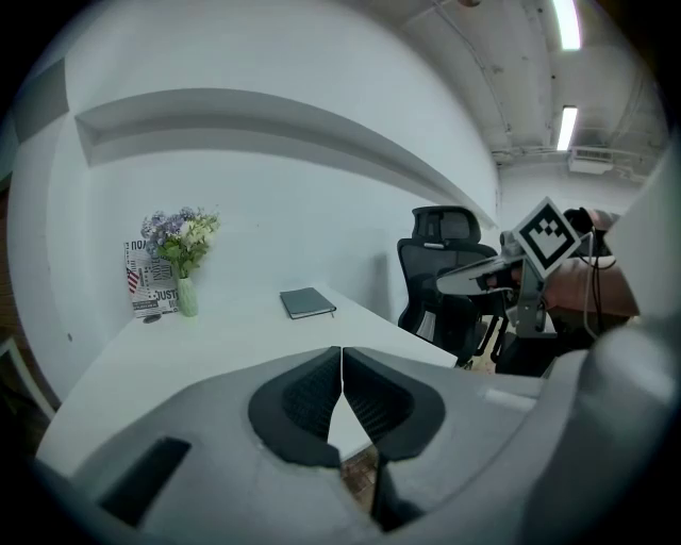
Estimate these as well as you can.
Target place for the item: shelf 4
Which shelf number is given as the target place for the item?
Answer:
The item should go on shelf 4.
Which is nearer in depth, the spot at (344, 223) or the notebook at pixel (306, 304)?
Answer:
the notebook at pixel (306, 304)
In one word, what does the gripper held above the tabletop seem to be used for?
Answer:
Manipulation
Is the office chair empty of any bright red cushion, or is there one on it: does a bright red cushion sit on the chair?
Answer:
No, it doesn't.
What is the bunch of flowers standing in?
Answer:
A pale green vase
